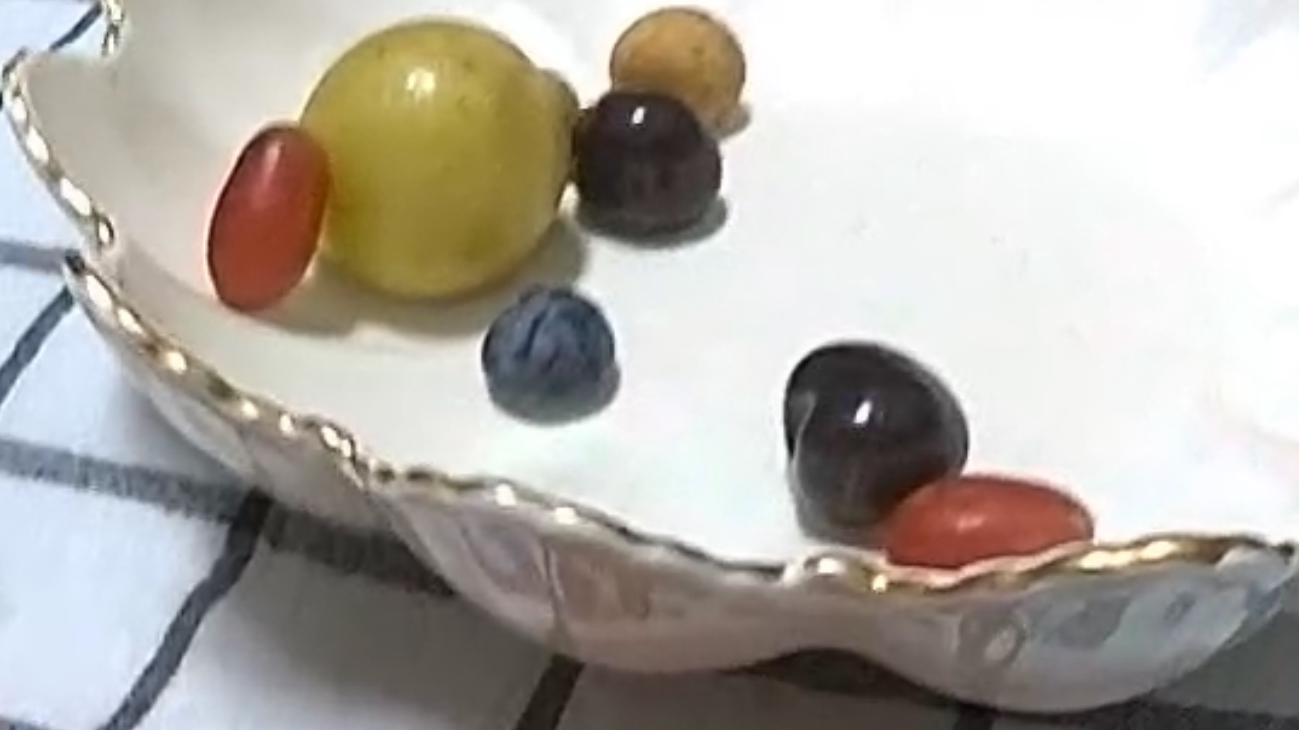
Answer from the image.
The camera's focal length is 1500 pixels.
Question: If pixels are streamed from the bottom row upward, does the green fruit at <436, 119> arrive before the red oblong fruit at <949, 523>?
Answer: no

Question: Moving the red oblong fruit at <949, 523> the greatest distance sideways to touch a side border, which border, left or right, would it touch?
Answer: left

